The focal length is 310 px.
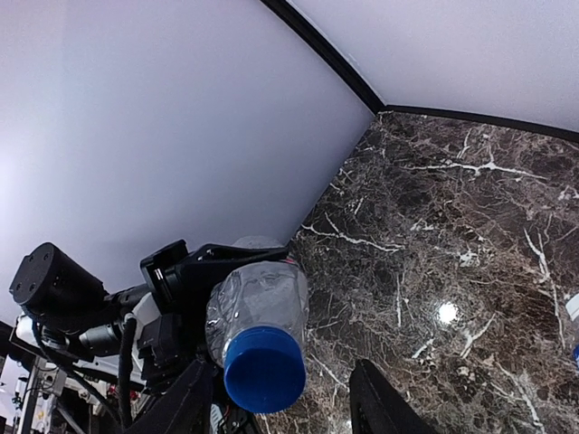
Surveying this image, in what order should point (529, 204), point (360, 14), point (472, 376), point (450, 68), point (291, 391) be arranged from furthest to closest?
1. point (360, 14)
2. point (450, 68)
3. point (529, 204)
4. point (472, 376)
5. point (291, 391)

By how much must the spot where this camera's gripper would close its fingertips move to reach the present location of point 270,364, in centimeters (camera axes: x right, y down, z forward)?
(-0.4, -0.2, 0.4)

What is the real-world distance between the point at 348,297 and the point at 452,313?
0.635 ft

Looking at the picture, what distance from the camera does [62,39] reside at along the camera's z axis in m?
0.438

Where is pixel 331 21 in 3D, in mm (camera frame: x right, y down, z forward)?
(106, -410, 554)

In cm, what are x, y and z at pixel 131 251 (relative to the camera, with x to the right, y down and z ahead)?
(-33.6, 7.7, 64.1)

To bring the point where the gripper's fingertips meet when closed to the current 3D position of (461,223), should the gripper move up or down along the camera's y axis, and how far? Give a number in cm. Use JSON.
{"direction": "up", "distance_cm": 4.2}

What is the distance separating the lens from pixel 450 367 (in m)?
0.329

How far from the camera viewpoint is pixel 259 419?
0.510m

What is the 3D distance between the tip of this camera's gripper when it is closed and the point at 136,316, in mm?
120

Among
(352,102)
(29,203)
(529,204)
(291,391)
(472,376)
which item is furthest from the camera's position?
(352,102)

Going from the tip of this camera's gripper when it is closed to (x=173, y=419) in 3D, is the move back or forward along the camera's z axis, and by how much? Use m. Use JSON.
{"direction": "back", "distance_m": 0.035}

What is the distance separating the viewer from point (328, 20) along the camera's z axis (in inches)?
21.95

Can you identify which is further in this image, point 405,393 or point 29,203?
point 29,203

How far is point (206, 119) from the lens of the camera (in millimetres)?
618

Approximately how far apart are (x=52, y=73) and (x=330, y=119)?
0.642 meters

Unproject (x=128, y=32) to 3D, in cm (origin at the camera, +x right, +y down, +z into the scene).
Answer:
(-30.5, -37.0, 49.1)

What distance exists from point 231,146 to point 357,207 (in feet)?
0.983

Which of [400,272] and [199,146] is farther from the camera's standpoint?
[199,146]

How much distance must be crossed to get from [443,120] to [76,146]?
2.434ft

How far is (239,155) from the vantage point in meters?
0.672

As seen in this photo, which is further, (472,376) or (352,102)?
(352,102)

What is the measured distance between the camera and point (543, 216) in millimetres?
318

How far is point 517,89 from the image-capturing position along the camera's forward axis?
1.200ft

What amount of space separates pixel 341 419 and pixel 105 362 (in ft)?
1.327

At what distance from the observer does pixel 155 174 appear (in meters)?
0.611

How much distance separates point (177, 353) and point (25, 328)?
0.367 metres
